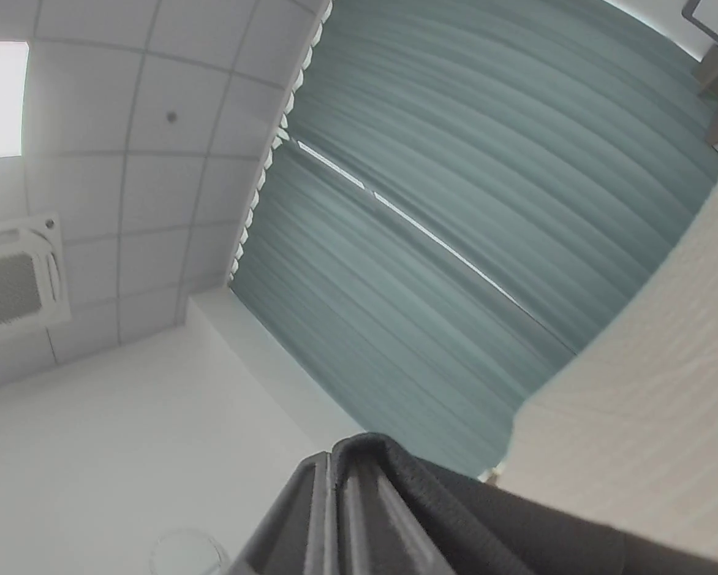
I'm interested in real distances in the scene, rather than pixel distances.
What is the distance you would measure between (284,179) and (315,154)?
1.242 ft

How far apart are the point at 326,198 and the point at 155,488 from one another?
2485 mm

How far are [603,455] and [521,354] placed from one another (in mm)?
1192

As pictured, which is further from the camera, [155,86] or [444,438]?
[444,438]

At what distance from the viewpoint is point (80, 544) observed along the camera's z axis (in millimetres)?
1196

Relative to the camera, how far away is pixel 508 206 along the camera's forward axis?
1682 millimetres

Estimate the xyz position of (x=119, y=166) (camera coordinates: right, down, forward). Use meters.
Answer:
(-1.469, -0.765, 1.573)

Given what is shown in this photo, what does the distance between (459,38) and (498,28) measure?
24.1 cm

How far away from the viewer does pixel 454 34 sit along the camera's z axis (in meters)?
1.556

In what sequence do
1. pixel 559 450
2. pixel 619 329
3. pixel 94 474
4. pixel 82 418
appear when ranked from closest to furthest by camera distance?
pixel 559 450 < pixel 619 329 < pixel 94 474 < pixel 82 418

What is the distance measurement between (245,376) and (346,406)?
913mm

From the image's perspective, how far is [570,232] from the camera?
5.040 feet

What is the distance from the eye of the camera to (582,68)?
1.280 meters

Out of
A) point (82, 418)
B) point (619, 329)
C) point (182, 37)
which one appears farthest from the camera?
point (82, 418)

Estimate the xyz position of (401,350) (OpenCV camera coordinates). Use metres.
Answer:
(0.312, 0.452, 2.275)

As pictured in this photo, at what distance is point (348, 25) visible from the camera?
1.864 meters

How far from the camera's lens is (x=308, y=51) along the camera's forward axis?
2064 millimetres

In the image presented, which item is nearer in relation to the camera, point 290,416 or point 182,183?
point 182,183

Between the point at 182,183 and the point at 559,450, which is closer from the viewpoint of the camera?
the point at 559,450

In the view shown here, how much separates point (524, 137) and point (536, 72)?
14.75 inches

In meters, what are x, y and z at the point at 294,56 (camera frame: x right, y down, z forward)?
(-0.447, -1.742, 2.037)

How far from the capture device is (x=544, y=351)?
1.735 meters

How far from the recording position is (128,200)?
176.0 cm
